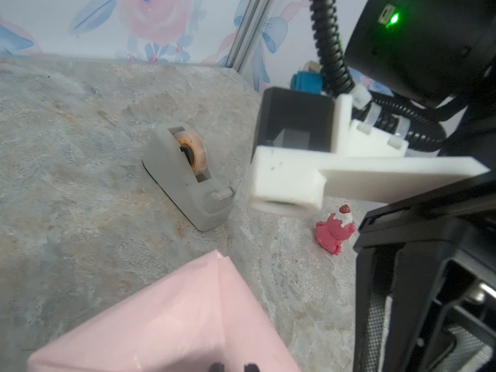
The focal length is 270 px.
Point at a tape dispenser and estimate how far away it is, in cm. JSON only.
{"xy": [190, 182], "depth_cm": 29.6}
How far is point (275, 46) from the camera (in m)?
0.604
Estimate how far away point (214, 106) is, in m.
0.485
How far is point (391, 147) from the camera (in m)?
0.110
